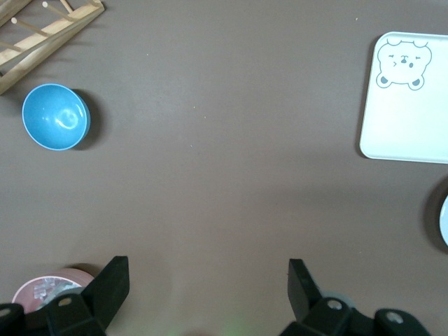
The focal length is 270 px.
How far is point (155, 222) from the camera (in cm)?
64.5
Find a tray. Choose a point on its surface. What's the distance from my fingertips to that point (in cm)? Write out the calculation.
Where the fingertips would meet: at (209, 273), depth: about 16.4 cm
Tray: at (404, 122), depth: about 60.1 cm
Ahead = object depth - fingertip depth = 60.1 - 16.4 = 43.7 cm
Right of the fingertips: about 41.0 cm
Down from the fingertips: about -17.0 cm
Total distance = sqrt(ahead^2 + right^2 + down^2) = sqrt(43.7^2 + 41.0^2 + (-17.0)^2) = 62.3 cm
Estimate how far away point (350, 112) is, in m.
0.600
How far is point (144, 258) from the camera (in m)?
0.662
